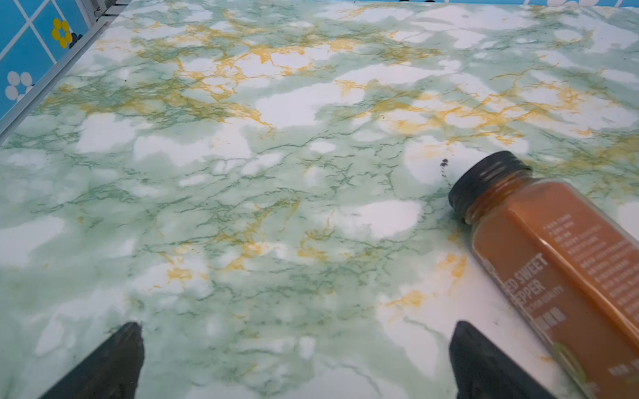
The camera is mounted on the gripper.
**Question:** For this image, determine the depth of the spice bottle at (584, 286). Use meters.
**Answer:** 0.139 m

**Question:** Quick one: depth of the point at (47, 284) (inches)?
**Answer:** 6.4 in

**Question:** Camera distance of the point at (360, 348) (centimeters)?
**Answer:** 16.0 cm

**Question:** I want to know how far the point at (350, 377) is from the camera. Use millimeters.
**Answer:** 153 mm

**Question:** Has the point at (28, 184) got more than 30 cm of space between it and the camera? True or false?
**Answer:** false

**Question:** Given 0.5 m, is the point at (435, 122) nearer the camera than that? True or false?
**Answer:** true

